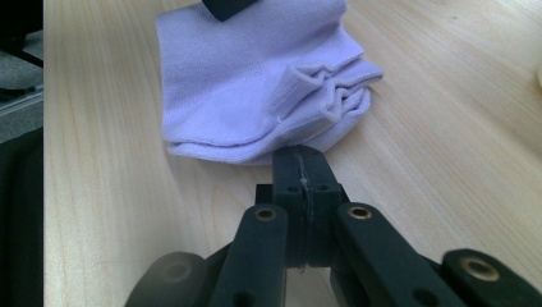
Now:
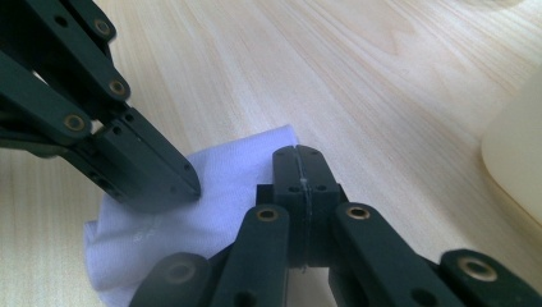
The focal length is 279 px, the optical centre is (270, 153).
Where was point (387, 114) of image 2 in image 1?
[440, 51]
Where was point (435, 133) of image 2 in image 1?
[488, 67]
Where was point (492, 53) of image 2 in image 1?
[540, 1]
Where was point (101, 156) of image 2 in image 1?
moved
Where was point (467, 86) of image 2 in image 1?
[516, 28]
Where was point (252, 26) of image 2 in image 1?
out of view
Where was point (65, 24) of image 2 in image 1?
moved
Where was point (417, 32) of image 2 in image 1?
out of view
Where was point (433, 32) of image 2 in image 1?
out of view
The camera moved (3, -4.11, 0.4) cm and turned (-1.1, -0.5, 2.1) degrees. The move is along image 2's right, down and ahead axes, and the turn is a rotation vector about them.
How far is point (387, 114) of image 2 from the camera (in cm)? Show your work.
In image 1: (440, 51)
Lens distortion: small
Without the rotation = (440, 51) rotated by (1.1, 0.5, -2.1) degrees = (441, 38)
Shift in y = 38 - 114 = -76 px
Pixels from centre = 38 - 153 = -115 px
Depth = (focal length * move down - pixels from centre * move ahead) / shift = (279 * (-4.11) - (-115) * 0.4) / (-76) = (-1146.69 - (-46)) / (-76) = -1100.69 / (-76) = 14.5 cm
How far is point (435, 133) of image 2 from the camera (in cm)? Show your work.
In image 1: (488, 67)
Lens distortion: small
Without the rotation = (488, 67) rotated by (1.1, 0.5, -2.1) degrees = (490, 52)
Shift in y = 52 - 133 = -81 px
Pixels from centre = 52 - 153 = -101 px
Depth = (focal length * move down - pixels from centre * move ahead) / shift = (279 * (-4.11) - (-101) * 0.4) / (-81) = (-1146.69 - (-40.4)) / (-81) = -1106.29 / (-81) = 13.7 cm
